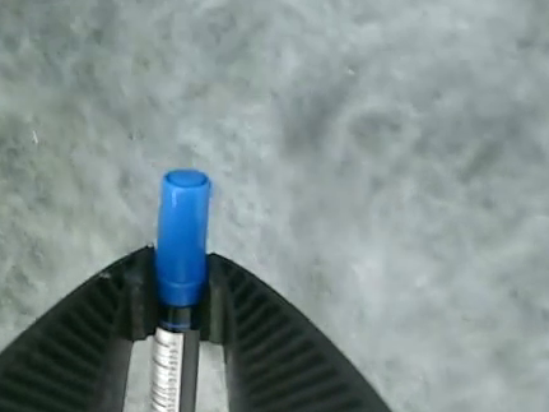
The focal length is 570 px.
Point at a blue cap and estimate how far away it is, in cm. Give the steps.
Position in the image: (181, 230)
Endpoints: (177, 306), (186, 170)
Size in the image = sqrt((186 - 177)^2 + (306 - 170)^2) = 136 px
Physical size: about 3.0 cm
Depth = focal length * physical size / size in the image = 570 * 3.0 / 136 = 12.6 cm
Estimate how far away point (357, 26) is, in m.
0.147
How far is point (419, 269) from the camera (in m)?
0.182
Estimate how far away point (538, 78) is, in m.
0.152
